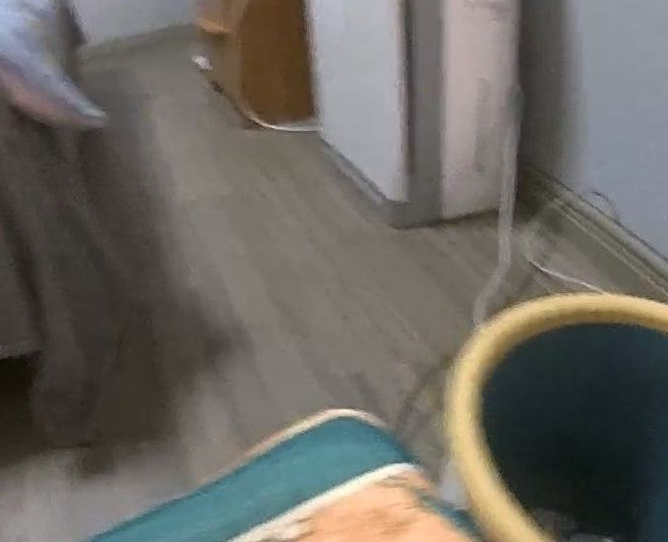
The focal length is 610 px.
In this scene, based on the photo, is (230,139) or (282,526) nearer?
(282,526)

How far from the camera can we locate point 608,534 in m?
0.482

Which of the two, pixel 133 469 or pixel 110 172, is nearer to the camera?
pixel 133 469

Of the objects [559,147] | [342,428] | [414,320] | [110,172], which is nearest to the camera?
[342,428]

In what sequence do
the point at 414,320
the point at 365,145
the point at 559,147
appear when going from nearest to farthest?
the point at 414,320, the point at 559,147, the point at 365,145

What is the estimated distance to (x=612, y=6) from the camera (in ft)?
2.541

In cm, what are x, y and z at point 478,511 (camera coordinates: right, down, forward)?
(7.1, 11.4, 27.2)

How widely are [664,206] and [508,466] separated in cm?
54.7

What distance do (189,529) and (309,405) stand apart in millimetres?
416

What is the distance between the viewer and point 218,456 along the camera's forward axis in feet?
2.119

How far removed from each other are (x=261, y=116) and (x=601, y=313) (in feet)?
4.181

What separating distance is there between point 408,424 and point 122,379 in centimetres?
38.3

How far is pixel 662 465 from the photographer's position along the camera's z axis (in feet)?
1.417

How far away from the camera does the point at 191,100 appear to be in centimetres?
185.2

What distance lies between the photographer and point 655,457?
0.435 m

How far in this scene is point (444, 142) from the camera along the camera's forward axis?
3.244 feet

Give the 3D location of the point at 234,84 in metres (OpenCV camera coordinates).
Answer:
(-0.254, -0.499, 1.532)

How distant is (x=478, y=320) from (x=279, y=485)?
0.562 meters

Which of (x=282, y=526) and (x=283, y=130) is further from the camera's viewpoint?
(x=283, y=130)

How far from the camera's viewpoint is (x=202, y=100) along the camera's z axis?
184.6cm

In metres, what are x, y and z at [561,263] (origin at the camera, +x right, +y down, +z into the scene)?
(0.368, -0.024, 0.942)

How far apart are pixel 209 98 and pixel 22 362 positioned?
1233 mm

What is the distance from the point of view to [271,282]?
934mm
